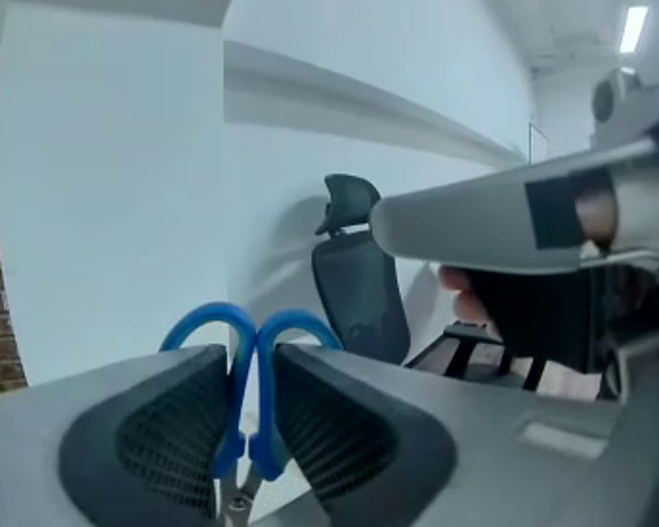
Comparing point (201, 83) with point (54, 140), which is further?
point (201, 83)

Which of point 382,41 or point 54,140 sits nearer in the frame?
point 54,140

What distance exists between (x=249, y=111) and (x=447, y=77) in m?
1.088

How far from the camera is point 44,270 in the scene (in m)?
0.329

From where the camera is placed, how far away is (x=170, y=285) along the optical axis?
0.501 meters

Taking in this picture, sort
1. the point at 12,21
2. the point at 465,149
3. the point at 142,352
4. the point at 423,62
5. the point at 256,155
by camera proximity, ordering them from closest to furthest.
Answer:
the point at 12,21
the point at 142,352
the point at 256,155
the point at 423,62
the point at 465,149

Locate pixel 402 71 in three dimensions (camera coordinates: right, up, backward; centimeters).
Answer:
(30.3, 69.0, -94.3)

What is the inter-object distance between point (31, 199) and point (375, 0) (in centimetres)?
116.6

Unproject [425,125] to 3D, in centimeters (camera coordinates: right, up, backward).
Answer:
(52.8, 69.9, -142.2)

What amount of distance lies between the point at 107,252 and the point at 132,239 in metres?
0.050

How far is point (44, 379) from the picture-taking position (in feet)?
1.189

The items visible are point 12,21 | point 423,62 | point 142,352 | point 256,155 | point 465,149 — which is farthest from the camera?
point 465,149

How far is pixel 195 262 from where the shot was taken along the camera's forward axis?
20.78 inches

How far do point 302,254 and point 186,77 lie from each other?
686mm

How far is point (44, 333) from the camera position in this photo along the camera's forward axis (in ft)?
1.147

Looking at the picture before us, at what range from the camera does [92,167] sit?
34.4 cm

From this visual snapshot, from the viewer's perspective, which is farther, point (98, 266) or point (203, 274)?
point (203, 274)

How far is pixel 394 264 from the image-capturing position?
44.31 inches

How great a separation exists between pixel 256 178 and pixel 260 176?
0.014 meters

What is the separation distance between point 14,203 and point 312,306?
95.7 centimetres

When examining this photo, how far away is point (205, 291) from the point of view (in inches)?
22.05

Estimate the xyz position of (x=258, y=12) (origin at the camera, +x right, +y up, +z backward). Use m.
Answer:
(-0.133, 0.573, -0.496)

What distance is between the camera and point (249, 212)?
31.50 inches
